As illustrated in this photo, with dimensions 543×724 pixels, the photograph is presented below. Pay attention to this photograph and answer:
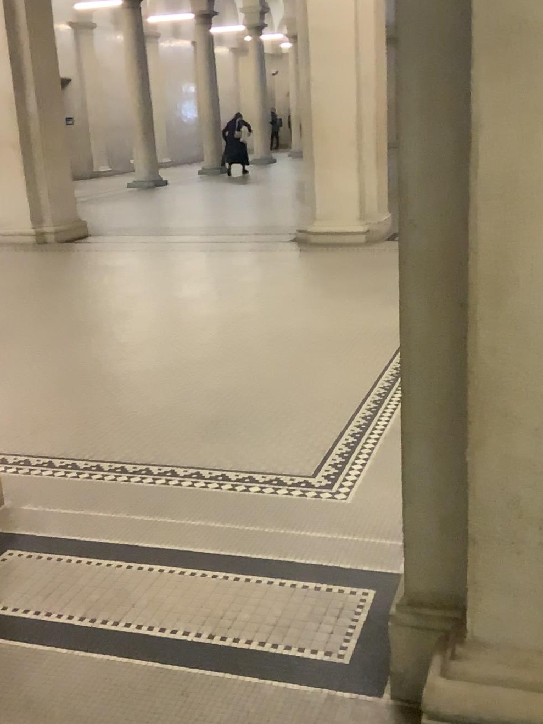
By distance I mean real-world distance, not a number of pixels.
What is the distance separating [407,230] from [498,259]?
1.05 feet

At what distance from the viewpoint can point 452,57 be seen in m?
1.85

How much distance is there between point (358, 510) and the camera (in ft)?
11.1

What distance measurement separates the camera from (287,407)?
4542mm

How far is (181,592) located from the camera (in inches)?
113

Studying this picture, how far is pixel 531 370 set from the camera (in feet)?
5.96

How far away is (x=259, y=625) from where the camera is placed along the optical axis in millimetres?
2660

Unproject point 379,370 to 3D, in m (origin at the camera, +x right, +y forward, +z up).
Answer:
(0.61, 4.93, -0.05)

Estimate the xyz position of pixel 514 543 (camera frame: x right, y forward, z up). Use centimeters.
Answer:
(54, 193, -40)

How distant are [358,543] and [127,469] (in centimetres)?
121

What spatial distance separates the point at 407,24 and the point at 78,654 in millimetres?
1935

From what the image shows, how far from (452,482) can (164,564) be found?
51.4 inches

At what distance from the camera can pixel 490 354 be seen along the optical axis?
71.9 inches

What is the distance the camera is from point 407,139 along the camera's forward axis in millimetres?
1999

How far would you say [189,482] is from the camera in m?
3.72

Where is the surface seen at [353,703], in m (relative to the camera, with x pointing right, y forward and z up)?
(0.22, 2.27, -0.89)
